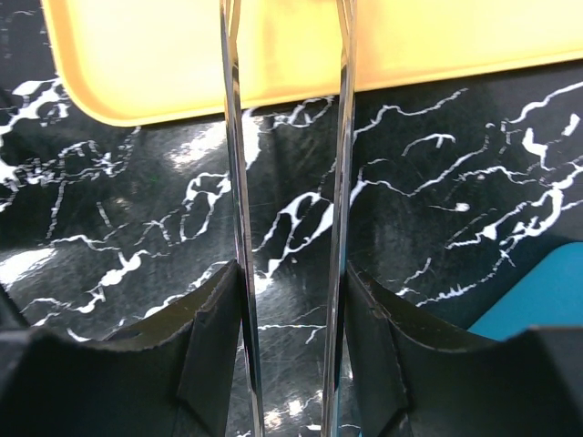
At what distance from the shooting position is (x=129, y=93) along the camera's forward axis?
0.624 feet

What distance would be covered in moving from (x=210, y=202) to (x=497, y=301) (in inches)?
6.68

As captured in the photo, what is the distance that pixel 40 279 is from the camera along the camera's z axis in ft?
0.70

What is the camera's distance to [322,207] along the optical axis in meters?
0.20

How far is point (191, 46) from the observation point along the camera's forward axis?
7.30 inches

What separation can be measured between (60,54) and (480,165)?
22.6 cm

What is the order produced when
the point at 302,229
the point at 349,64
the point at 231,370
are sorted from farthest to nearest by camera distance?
the point at 302,229
the point at 349,64
the point at 231,370

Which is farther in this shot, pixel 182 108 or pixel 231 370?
pixel 182 108

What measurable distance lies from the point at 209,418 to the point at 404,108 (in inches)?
6.51

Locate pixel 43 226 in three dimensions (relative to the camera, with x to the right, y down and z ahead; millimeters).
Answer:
(-148, 2, 208)

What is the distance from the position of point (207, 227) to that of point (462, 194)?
14.1cm

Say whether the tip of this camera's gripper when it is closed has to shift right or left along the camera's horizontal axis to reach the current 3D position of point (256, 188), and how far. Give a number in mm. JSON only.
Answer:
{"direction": "left", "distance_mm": 20}

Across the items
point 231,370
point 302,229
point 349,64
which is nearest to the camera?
point 231,370

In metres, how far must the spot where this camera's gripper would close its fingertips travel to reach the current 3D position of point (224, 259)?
0.07

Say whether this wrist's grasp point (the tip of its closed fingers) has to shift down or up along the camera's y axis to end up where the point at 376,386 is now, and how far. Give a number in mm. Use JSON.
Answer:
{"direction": "down", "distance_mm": 21}

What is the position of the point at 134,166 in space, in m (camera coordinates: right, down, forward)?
(-0.090, -0.032, 0.199)

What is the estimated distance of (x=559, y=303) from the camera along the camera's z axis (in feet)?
0.53

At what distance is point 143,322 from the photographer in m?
0.09

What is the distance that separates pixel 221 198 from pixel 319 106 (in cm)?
7.3

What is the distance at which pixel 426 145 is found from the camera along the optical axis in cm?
18.8

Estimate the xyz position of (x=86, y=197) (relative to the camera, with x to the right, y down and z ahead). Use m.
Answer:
(-0.120, -0.015, 0.204)

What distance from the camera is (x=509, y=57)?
17.6 cm

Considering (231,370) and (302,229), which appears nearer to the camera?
(231,370)

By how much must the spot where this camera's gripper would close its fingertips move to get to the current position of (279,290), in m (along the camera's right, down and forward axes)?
(-0.007, 0.020, 0.056)

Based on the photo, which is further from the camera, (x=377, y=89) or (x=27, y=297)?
(x=27, y=297)

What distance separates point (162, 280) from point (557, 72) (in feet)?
0.79

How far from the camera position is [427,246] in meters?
0.20
